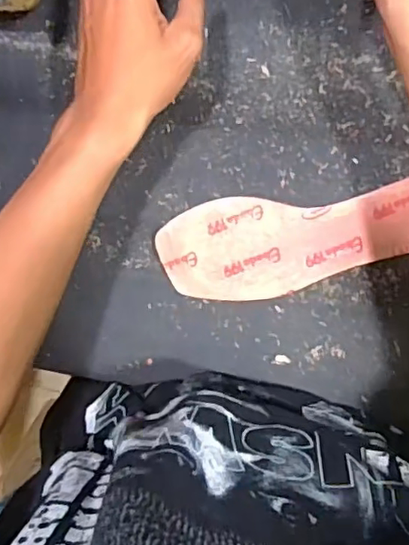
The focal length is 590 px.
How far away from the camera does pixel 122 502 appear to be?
28.2cm

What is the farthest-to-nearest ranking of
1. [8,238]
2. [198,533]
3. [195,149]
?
[195,149]
[8,238]
[198,533]

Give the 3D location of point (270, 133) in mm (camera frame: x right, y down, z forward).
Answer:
(55, -116, 482)

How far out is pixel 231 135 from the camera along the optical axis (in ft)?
1.584

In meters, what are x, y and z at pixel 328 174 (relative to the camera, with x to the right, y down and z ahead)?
(0.102, -0.080, 0.480)

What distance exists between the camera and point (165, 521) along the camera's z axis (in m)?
0.281

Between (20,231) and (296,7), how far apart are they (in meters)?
0.302

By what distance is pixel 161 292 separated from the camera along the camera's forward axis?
501 mm

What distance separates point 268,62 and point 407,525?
0.361 meters

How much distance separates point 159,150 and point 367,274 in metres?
0.199

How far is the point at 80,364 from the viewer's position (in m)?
0.521

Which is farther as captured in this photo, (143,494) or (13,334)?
(13,334)

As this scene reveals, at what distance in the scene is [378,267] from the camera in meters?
0.488

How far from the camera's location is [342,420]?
464 mm

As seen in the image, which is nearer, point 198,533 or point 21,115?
point 198,533

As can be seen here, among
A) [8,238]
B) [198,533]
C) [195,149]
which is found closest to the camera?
[198,533]

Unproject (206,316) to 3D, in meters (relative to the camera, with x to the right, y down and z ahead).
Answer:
(0.002, 0.036, 0.503)

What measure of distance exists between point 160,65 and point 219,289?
0.640ft

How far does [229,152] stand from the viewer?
48.2cm

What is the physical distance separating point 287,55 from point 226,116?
0.077m

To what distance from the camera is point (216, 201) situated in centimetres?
48.6

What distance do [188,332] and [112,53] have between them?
0.243 m
